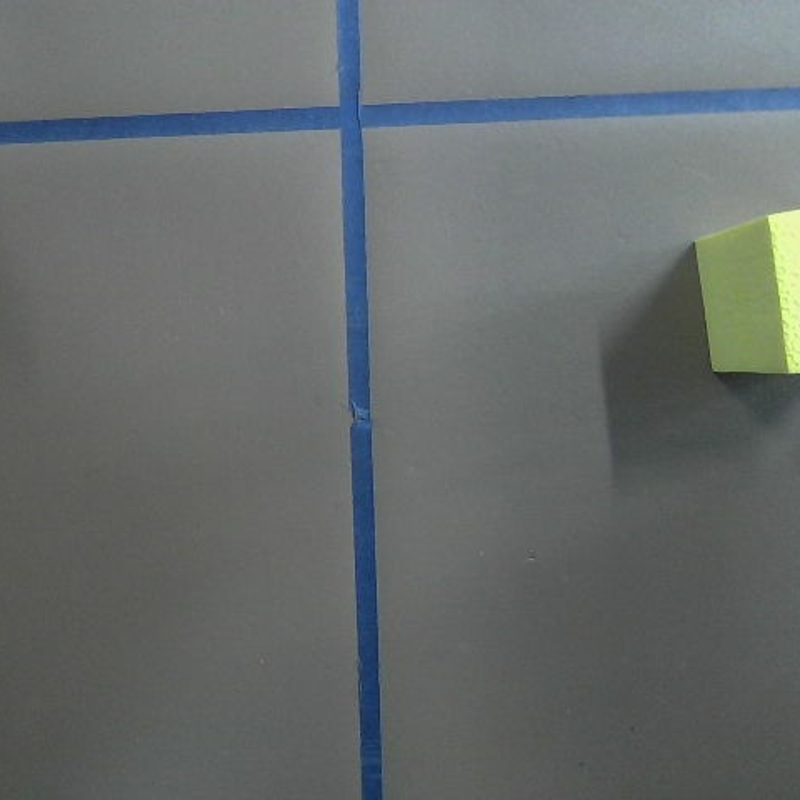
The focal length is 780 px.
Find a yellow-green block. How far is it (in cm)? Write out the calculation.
Location: (779, 275)
Opposite edges: (775, 213), (796, 372)
Apparent size = √((796 - 775)² + (372 - 213)²) = 160 px
Physical size ≈ 5.9 cm
Depth = focal length · physical size / apparent size = 780 · 5.9 / 160 = 28.8 cm
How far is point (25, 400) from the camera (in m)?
0.354
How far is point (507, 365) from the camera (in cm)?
34.9
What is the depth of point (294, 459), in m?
0.354
